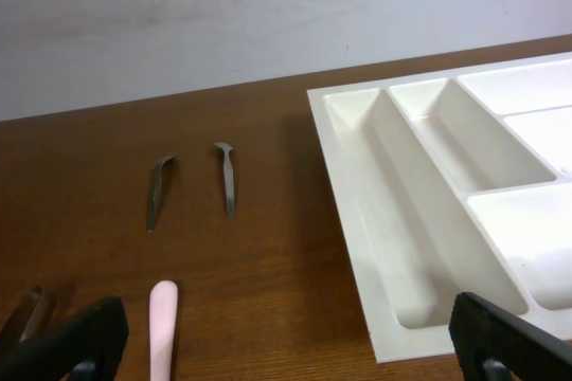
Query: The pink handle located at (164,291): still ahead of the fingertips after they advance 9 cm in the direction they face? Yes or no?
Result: yes
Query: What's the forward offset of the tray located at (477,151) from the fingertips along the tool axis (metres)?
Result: 0.268 m
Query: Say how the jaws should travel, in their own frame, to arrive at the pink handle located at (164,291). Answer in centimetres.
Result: left by 10.1 cm / down by 12.1 cm / forward by 14.1 cm
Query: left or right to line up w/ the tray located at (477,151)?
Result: right
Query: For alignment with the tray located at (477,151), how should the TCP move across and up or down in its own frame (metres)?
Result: right by 0.193 m / down by 0.048 m
